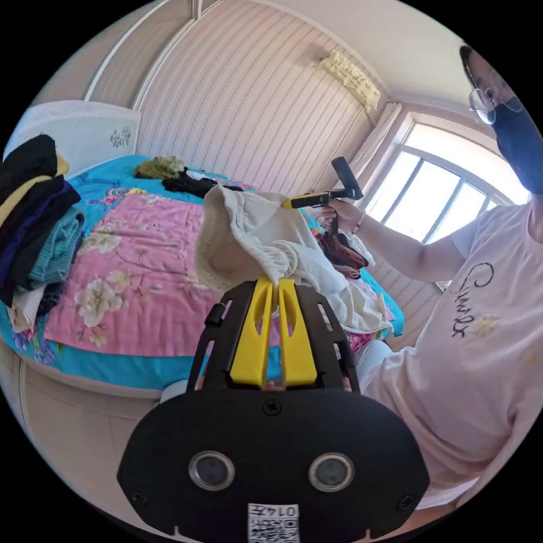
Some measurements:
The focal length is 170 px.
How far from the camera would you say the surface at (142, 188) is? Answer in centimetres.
~72.7 cm

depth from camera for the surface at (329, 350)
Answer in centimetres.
~6.8 cm

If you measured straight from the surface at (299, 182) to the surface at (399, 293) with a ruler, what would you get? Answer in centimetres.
~182.4 cm

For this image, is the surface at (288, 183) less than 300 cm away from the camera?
Yep

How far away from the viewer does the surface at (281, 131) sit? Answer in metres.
~1.556 m

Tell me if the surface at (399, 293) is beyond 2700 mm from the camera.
Nope

